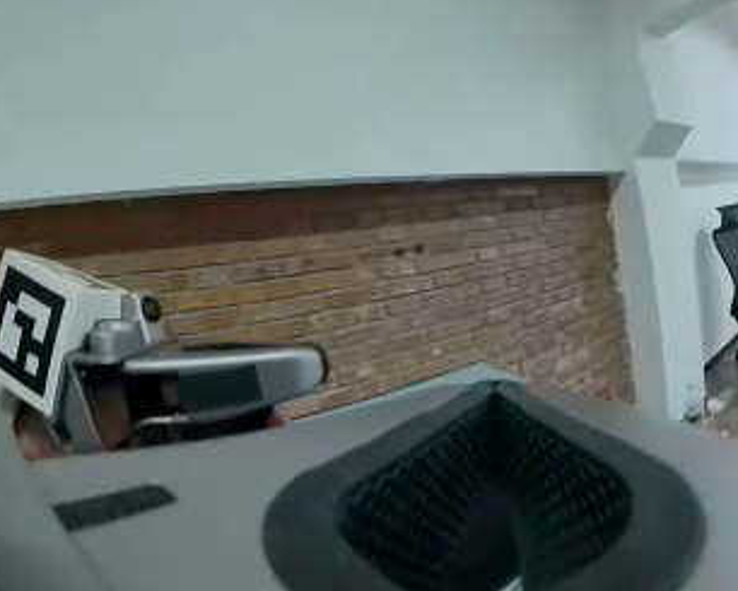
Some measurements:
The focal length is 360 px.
1. Estimate depth: the spot at (606, 331). No need to be exact. Use a full sentence.
By my estimate, the spot at (606, 331) is 1.5 m from the camera.
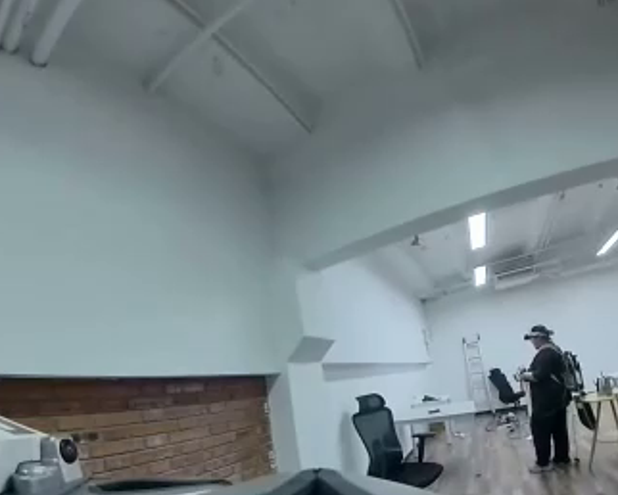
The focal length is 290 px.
2. Estimate depth: the spot at (446, 407). No need to be exact. Use a full sentence.
By my estimate, the spot at (446, 407) is 3.1 m from the camera.
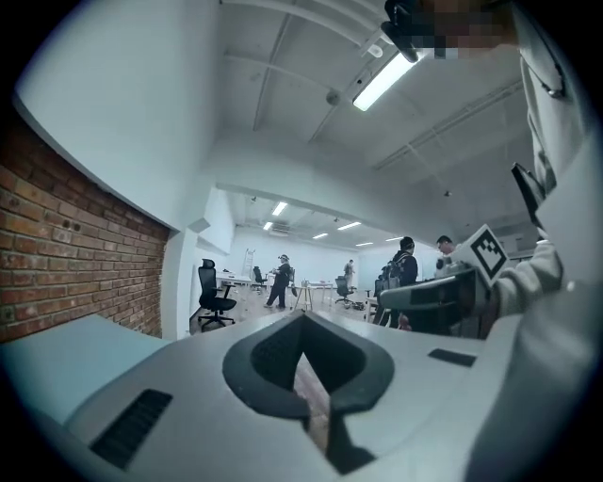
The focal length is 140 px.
3. Estimate depth: the spot at (234, 200). No need to be exact. Use a full sentence.
By my estimate, the spot at (234, 200) is 4.1 m from the camera.
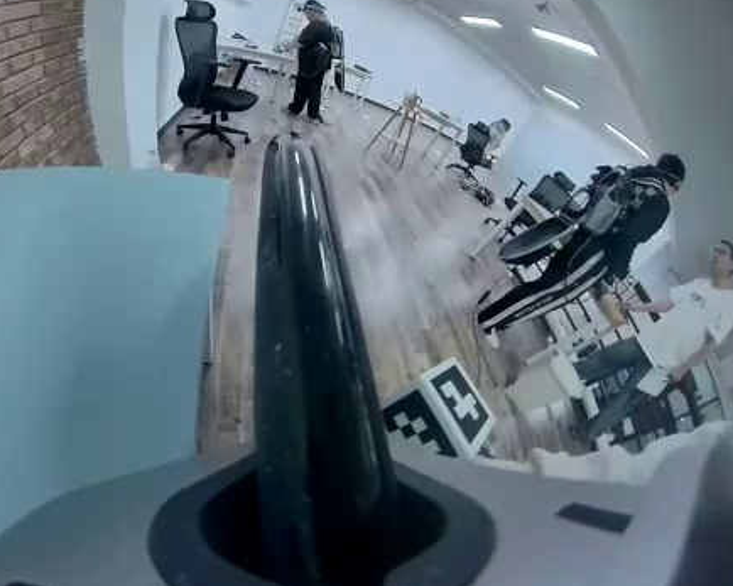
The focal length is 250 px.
4. Estimate depth: the spot at (439, 237). No need to be exact. Use a full sentence.
By my estimate, the spot at (439, 237) is 2.4 m from the camera.
